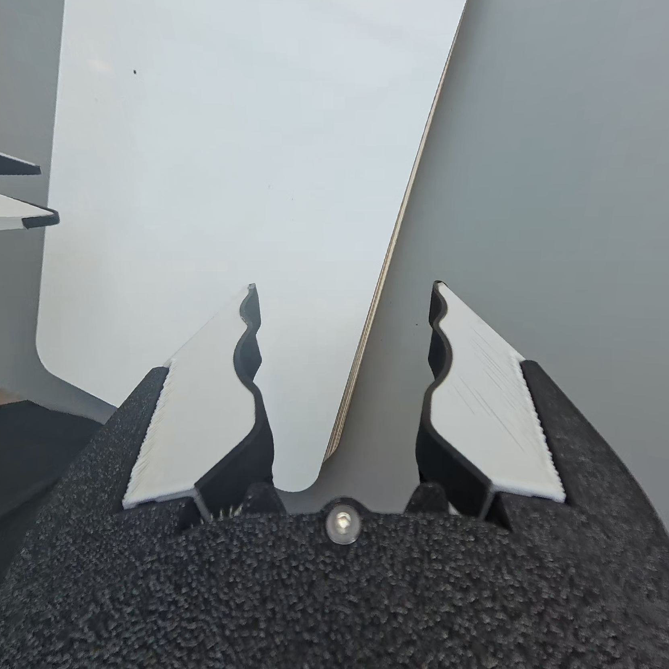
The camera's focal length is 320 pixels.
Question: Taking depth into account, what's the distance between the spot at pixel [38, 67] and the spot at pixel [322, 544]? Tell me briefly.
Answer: Somewhere around 36.4 centimetres.

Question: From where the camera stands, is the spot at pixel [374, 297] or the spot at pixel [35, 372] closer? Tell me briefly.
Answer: The spot at pixel [374, 297] is the nearer one.

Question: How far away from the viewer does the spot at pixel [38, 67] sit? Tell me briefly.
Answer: Its depth is about 23.6 centimetres.

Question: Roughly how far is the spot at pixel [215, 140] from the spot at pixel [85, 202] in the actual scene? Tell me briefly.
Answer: Close to 10.8 centimetres.

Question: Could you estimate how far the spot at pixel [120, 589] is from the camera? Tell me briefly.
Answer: That's 4.8 centimetres.

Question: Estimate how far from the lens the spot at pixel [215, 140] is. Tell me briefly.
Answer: 17.9 centimetres.

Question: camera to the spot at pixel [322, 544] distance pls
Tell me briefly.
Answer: It's roughly 5.1 centimetres from the lens.

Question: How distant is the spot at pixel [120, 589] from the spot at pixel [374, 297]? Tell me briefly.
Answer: Straight line: 14.3 centimetres.

